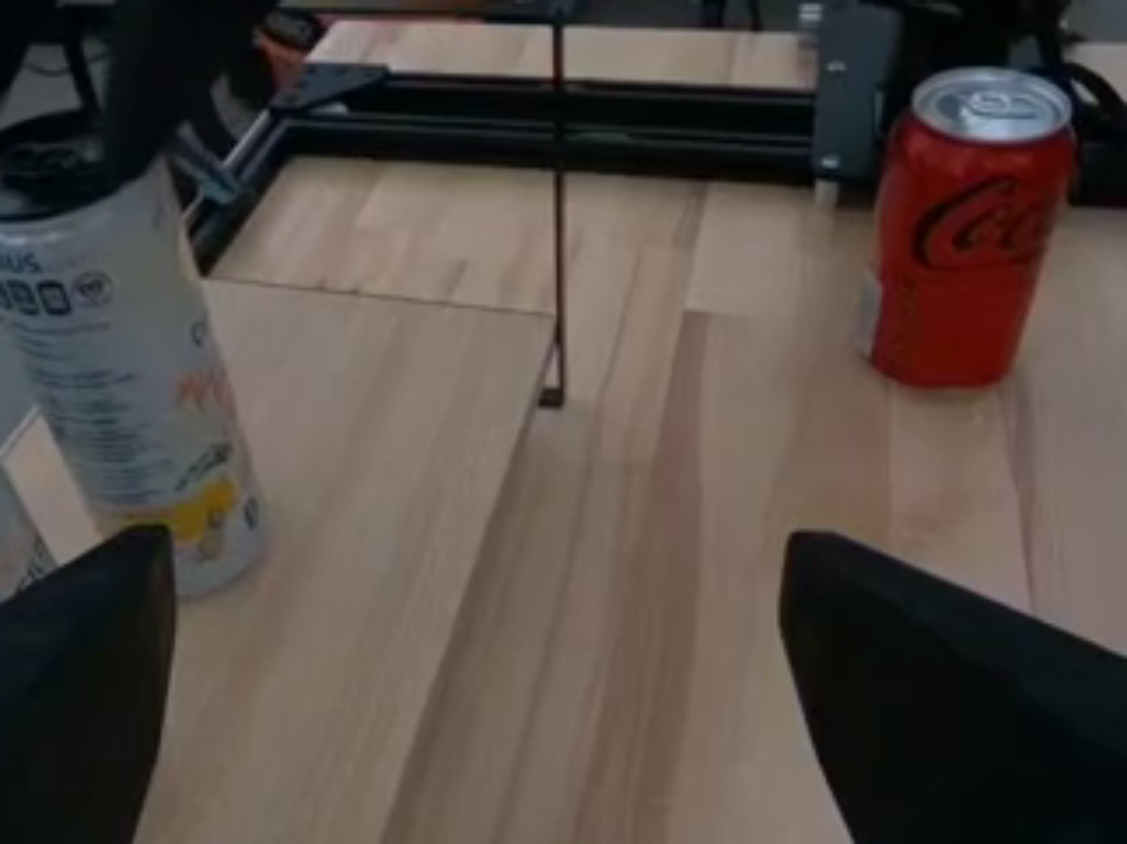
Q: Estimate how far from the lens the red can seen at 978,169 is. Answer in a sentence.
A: The distance between the lens and the red can seen at 978,169 is 0.408 m.
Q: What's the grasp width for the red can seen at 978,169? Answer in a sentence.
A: For the red can seen at 978,169, the width is 0.061 m.
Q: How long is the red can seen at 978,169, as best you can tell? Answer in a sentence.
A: Along its longest axis, the red can seen at 978,169 measures 0.130 m.
